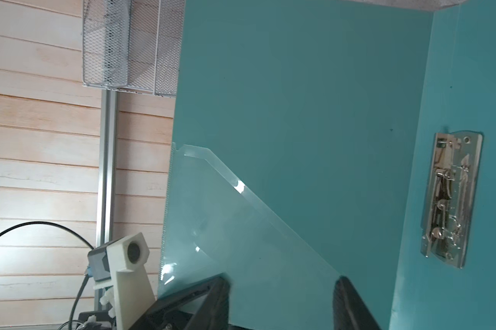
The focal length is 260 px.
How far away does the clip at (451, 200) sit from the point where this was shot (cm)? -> 20.7 cm
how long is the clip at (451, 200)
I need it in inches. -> 3.9 in
